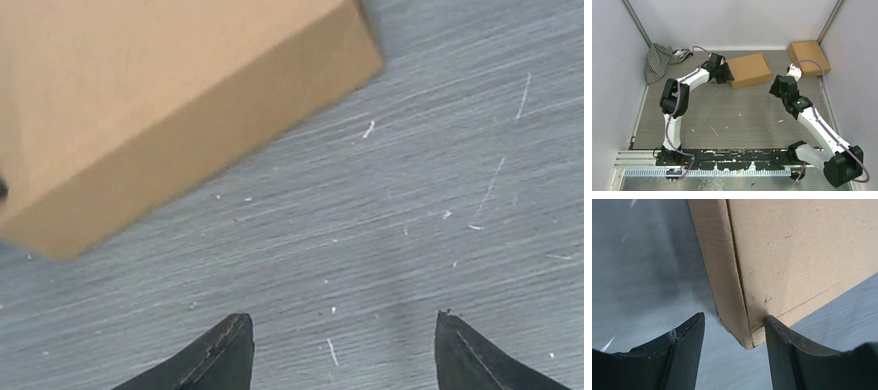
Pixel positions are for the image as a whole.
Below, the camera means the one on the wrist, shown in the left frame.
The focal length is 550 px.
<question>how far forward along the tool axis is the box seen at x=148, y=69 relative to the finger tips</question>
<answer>0.19 metres</answer>
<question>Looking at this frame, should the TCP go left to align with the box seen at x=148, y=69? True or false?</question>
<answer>True</answer>
